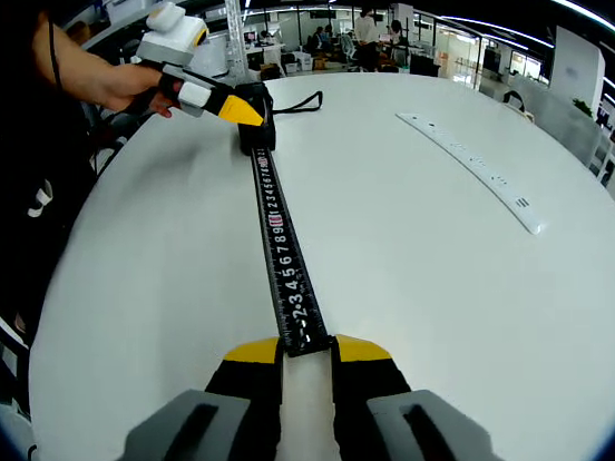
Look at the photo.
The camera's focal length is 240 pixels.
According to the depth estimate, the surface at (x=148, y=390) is 99 mm from the camera.
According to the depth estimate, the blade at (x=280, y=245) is 165 mm from the camera.
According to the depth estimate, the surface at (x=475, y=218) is 180 mm from the camera.
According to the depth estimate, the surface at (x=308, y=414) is 96 mm from the camera.
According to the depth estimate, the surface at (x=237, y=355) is 84 mm from the camera.
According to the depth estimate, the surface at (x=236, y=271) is 162 mm from the camera.
